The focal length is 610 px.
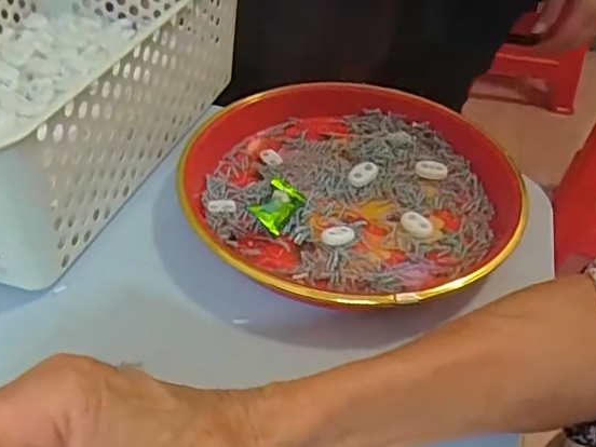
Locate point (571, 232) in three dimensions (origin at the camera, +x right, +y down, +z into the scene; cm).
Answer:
(61.7, 2.1, 137.3)

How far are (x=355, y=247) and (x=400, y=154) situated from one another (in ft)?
0.357

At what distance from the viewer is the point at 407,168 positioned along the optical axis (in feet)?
1.450

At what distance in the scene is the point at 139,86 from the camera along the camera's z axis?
375 millimetres

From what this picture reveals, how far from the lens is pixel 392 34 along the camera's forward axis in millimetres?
1135

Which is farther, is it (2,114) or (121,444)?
(2,114)

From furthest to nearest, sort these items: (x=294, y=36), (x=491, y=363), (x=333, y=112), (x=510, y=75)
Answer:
(x=510, y=75)
(x=294, y=36)
(x=333, y=112)
(x=491, y=363)

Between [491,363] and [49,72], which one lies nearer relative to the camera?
[491,363]

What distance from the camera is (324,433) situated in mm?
234

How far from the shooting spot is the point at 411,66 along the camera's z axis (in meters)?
1.221

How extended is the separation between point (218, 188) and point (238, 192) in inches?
0.56

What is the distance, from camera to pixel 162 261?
1.229ft

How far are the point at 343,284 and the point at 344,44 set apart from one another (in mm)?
886

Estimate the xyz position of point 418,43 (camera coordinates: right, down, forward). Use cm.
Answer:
(22.5, -33.6, 114.0)

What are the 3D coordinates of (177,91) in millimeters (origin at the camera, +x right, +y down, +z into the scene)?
(-86, -94, 434)

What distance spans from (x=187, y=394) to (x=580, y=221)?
1.319 metres

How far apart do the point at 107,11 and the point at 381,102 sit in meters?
0.265

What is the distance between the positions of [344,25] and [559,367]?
0.933 meters

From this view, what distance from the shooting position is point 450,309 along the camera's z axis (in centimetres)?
34.5

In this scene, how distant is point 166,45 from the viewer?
0.390m

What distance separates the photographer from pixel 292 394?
23.4 centimetres

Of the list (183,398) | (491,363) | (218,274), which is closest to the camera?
(183,398)

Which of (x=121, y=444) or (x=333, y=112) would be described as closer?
(x=121, y=444)
